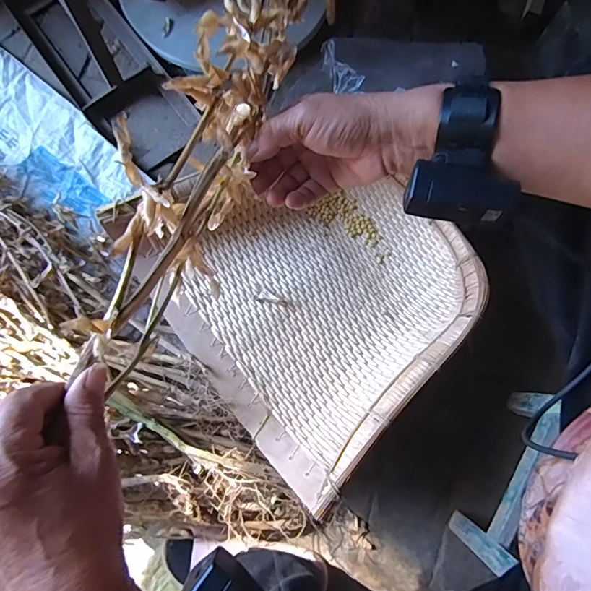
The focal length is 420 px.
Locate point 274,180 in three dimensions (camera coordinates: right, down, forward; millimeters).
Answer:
(-17, -97, 357)

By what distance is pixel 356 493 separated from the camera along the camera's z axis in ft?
2.197

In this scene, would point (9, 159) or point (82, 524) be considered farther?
point (9, 159)

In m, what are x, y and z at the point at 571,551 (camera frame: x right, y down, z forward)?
(0.143, 0.133, 0.219)

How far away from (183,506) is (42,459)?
393mm

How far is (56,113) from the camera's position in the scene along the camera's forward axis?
761mm

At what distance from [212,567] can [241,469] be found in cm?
35.2

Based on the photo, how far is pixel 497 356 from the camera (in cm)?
67.8

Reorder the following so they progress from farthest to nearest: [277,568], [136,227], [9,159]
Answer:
1. [9,159]
2. [277,568]
3. [136,227]

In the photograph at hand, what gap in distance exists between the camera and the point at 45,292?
0.651 meters

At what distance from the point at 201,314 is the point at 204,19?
0.406 m

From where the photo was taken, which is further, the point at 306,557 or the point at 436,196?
the point at 306,557

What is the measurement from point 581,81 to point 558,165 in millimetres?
53

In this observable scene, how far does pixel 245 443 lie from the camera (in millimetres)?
614

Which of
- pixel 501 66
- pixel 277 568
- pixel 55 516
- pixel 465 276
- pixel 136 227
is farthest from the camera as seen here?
pixel 501 66

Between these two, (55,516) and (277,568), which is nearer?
(55,516)

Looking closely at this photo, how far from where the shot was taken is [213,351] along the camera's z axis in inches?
24.14

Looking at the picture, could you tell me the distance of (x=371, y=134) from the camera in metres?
0.296

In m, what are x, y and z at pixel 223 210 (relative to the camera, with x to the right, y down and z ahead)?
(-0.060, -0.071, 0.352)

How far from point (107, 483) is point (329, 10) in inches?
20.11

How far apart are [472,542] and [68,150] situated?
0.892 metres

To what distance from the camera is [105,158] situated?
2.418 feet

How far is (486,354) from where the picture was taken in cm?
68.1
